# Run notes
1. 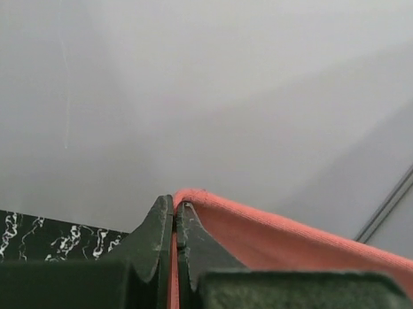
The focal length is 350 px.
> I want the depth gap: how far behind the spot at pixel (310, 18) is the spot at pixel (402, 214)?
About 0.308 m.
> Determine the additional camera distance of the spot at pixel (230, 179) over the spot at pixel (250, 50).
Approximately 0.177 m.
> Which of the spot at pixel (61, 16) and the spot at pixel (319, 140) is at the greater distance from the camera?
The spot at pixel (319, 140) is the more distant one.
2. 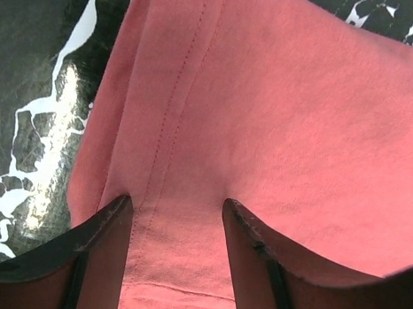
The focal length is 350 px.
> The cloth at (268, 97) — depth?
About 0.140 m from the camera.
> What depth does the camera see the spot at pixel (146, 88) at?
That's 0.128 m.
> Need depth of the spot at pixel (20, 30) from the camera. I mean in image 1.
Looks like 0.656 m.
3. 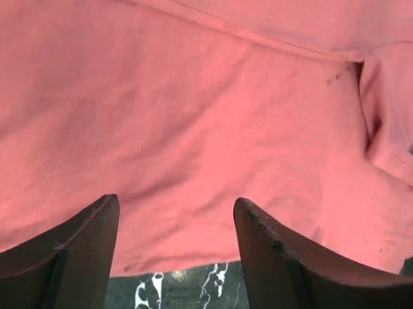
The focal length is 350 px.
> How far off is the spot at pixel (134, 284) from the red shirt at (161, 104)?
Roughly 0.147 m.
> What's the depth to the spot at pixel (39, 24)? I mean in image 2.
Around 0.121 m.
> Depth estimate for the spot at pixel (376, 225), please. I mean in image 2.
0.174 m, roughly.
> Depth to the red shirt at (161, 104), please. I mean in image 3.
0.255 m.
